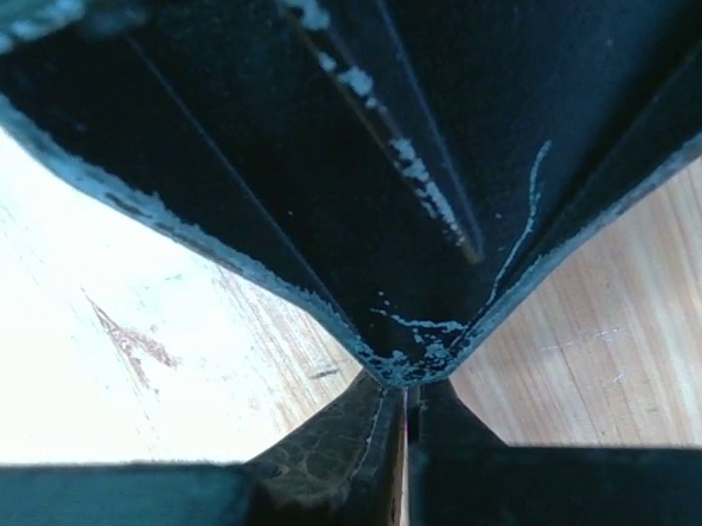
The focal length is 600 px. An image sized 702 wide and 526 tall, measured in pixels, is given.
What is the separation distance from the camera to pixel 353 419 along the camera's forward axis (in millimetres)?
94

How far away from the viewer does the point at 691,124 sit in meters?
0.052

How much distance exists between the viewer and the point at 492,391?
0.501 ft

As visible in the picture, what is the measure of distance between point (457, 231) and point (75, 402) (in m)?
0.130

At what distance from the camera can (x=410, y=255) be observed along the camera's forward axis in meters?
0.075

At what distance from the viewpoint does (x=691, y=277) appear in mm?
139

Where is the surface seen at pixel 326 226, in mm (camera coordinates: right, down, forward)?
(-3, -4, 72)

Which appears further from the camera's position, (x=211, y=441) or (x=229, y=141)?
(x=211, y=441)

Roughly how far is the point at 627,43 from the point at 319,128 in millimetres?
31

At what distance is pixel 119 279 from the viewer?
15.0 centimetres

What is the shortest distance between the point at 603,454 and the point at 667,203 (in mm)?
121

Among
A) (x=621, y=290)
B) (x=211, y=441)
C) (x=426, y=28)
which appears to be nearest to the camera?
(x=426, y=28)

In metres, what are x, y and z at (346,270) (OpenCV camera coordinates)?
(0.000, 0.001, 0.077)

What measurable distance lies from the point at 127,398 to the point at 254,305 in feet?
0.140

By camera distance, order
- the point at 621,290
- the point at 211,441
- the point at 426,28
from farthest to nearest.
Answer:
the point at 211,441
the point at 621,290
the point at 426,28

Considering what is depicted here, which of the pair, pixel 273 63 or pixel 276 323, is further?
pixel 276 323

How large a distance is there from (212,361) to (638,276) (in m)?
0.109

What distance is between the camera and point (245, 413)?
15.9 cm

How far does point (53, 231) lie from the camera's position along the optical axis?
0.148m

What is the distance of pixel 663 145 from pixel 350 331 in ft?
0.157

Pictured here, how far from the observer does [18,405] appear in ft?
0.534

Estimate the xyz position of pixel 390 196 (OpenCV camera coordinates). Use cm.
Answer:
(0.5, -0.7, 6.8)

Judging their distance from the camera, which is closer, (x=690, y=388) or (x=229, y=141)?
(x=229, y=141)
